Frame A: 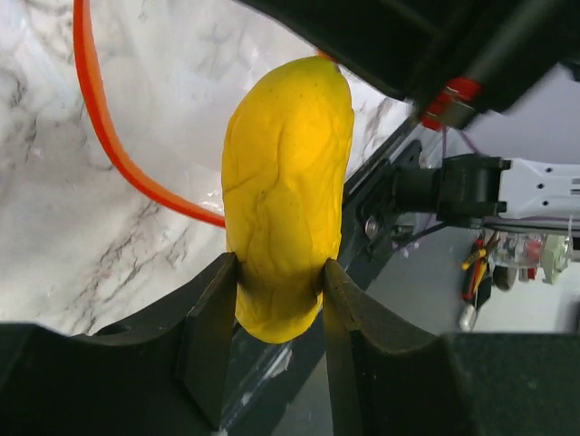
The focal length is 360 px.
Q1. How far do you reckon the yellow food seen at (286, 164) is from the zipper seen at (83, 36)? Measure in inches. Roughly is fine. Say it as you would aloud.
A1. Seven inches

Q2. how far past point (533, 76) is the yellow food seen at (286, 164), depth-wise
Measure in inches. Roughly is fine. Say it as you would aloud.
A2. One inch

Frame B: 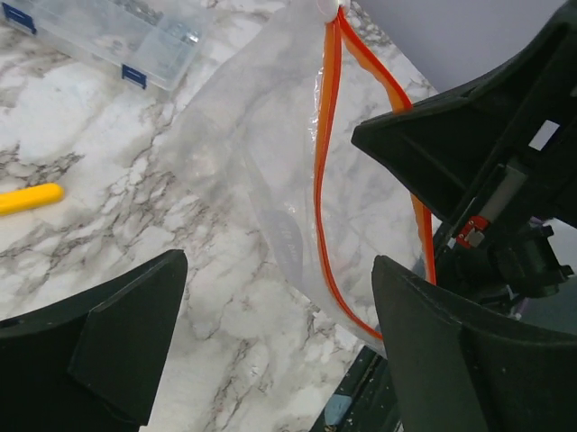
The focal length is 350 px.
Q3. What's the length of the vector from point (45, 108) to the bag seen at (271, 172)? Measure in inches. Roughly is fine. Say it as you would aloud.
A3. Ten inches

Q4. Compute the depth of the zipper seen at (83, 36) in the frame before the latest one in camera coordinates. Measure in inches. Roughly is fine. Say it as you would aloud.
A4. Eight inches

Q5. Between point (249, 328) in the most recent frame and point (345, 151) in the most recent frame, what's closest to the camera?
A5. Point (249, 328) in the most recent frame

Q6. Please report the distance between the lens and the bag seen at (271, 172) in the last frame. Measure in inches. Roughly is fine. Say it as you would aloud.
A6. Eighteen inches

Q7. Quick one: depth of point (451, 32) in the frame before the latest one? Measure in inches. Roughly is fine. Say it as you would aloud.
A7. Four inches

